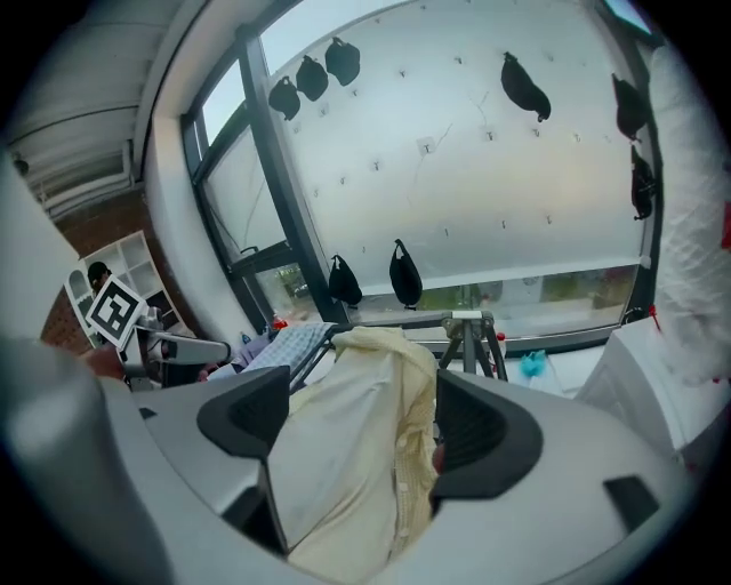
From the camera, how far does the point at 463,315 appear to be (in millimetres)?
302

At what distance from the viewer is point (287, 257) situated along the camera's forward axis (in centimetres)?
86.1

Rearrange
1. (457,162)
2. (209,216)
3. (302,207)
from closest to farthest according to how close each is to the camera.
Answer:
(457,162), (302,207), (209,216)

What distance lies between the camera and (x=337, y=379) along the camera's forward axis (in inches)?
11.46

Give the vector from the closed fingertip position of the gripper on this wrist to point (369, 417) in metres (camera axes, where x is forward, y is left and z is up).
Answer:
(0.108, -0.018, -0.132)

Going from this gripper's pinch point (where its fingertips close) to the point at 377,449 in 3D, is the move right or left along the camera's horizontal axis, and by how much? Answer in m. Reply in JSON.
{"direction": "right", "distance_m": 0.029}

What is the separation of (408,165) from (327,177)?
1.125ft

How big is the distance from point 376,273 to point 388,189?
367mm

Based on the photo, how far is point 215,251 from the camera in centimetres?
113.1

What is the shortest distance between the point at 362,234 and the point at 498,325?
0.772m

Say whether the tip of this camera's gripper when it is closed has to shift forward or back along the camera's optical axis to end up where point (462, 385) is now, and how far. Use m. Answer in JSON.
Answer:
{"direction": "back", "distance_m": 0.044}

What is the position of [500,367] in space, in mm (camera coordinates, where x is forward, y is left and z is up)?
(281, -286, -162)

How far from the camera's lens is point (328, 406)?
24.3cm

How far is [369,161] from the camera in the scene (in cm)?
56.9

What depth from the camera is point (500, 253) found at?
54.0 centimetres

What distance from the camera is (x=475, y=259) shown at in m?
0.592

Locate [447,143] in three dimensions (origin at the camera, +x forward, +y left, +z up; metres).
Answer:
(0.442, -0.286, 0.487)

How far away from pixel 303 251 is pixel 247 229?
21.08 inches

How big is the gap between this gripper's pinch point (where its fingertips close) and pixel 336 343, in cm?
31.3

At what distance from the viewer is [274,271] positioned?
3.586 ft

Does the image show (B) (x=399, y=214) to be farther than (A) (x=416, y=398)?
Yes

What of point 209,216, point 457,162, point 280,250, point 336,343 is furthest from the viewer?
point 209,216

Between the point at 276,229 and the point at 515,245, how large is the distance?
109.5 cm

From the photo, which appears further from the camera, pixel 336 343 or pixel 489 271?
pixel 489 271

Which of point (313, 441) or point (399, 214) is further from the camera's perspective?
point (399, 214)

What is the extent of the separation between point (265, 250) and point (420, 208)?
2.764 feet

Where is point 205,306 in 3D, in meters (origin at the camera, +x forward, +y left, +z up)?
(1.089, 1.243, -0.144)
